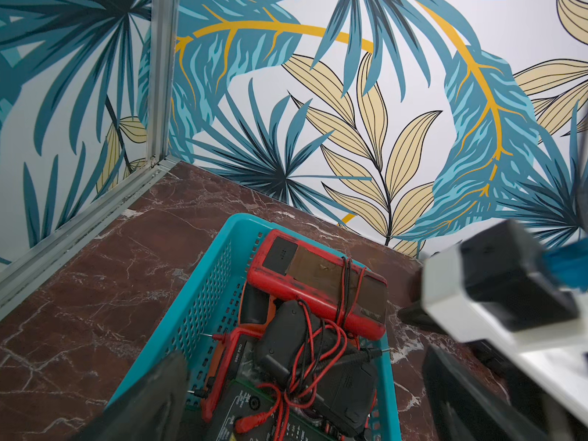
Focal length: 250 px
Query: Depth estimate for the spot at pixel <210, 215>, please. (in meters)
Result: 0.525
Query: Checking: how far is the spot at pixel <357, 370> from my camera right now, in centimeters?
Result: 24.0
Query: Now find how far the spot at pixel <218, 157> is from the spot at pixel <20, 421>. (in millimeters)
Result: 517
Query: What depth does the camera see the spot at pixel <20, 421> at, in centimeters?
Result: 24.4
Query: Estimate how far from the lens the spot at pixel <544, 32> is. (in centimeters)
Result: 44.0
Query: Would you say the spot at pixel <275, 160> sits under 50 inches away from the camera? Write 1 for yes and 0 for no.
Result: 1
